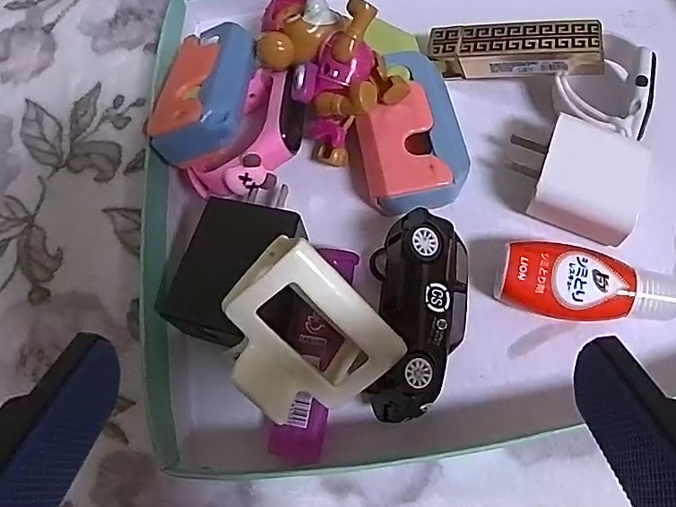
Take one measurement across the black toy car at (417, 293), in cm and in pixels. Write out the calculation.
Actual size: about 7.0 cm
Edges: (412, 418), (422, 209)
Size in pixels = sqrt((422 - 412)^2 + (418 - 209)^2) = 209 px
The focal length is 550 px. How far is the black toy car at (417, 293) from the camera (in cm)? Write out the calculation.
Depth = focal length * actual size / size in pixels = 550 * 7.0 / 209 = 18.4 cm
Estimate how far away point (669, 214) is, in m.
0.210
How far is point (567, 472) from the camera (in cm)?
17.1
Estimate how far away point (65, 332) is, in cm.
21.4
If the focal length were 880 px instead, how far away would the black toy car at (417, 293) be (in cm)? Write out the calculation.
Depth = focal length * actual size / size in pixels = 880 * 7.0 / 209 = 29.5 cm
